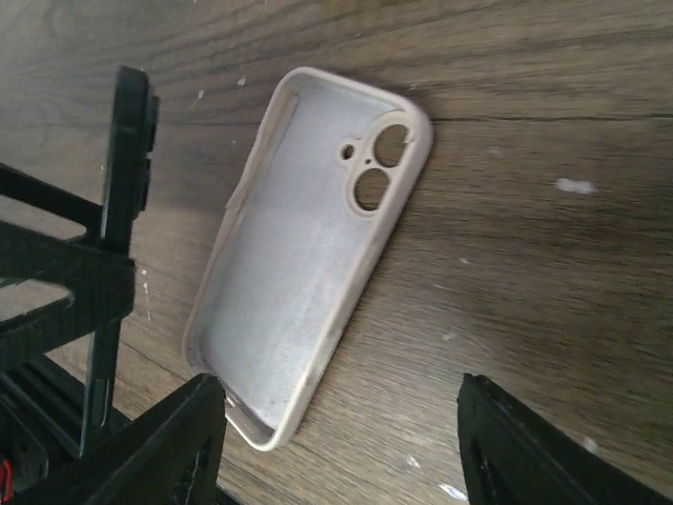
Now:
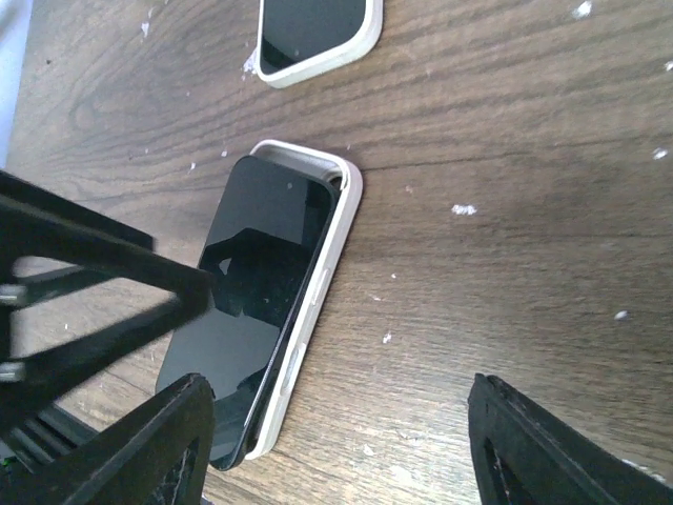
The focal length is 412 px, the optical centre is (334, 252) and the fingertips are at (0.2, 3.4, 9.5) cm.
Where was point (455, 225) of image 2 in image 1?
[561, 206]
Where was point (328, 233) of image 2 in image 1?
[383, 198]
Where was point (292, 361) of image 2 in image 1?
[324, 349]
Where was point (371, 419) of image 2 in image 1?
[420, 427]
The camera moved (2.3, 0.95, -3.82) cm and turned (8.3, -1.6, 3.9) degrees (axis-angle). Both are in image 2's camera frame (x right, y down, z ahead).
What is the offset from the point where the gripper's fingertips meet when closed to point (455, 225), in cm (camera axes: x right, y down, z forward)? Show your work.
Match in image 1: (561, 206)
Lens distortion: small
With the camera's turn undone = (561, 206) rotated by (-8.3, 1.6, -3.9) degrees = (573, 250)
Parallax in x = 573 - 455 = 118 px
Pixels from centre = 573 - 334 = 239 px
Depth = (focal length × move right - pixels from centre × move ahead) / parallax = (412 × 2.3 - 239 × (-3.82)) / 118 = (947.6 - (-912.98)) / 118 = 1860.58 / 118 = 15.8 cm
Right of the camera = (x - centre x) × depth / focal length = (455 - 334) × 15.8 / 412 = 4.6 cm
Down from the camera = (y - centre y) × depth / focal length = (225 - 252) × 15.8 / 412 = -1.0 cm
Offset = (right, down, depth) - fingertips = (4.6, -1.0, 15.8) - (0.2, 3.4, 9.5) = (4.4, -4.4, 6.3) cm
Between the fingers? no
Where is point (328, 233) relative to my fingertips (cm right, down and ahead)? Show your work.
Match in image 1: (383, 198)
Lens distortion: small
With the camera's turn undone = (383, 198) rotated by (-8.3, 1.6, -3.9) degrees = (392, 254)
Parallax in x = 392 - 328 = 64 px
Pixels from centre = 392 - 334 = 58 px
Depth = (focal length × move right - pixels from centre × move ahead) / parallax = (412 × 2.3 - 58 × (-3.82)) / 64 = (947.6 - (-221.56)) / 64 = 1169.16 / 64 = 18.3 cm
Right of the camera = (x - centre x) × depth / focal length = (328 - 334) × 18.3 / 412 = -0.3 cm
Down from the camera = (y - centre y) × depth / focal length = (233 - 252) × 18.3 / 412 = -0.8 cm
Offset = (right, down, depth) - fingertips = (-0.3, -0.8, 18.3) - (0.2, 3.4, 9.5) = (-0.5, -4.2, 8.8) cm
Between the fingers? no
